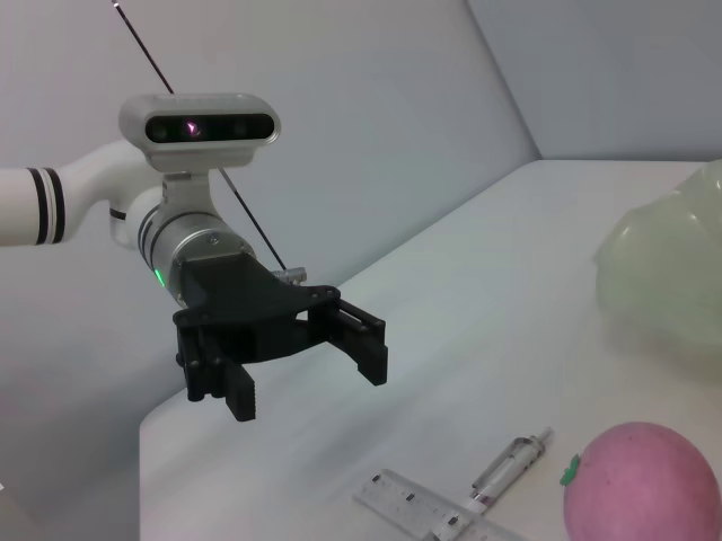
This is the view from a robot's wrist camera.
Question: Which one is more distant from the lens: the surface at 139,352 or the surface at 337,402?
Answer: the surface at 139,352

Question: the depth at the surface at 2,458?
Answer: 75.1 cm

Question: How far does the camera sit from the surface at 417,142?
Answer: 85.4 cm

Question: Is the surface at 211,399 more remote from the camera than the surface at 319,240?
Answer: no

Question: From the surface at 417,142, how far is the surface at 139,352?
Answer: 41.7 cm

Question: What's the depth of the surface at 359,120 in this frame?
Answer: 82.5 cm

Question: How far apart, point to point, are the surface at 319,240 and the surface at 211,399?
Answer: 23.5 cm

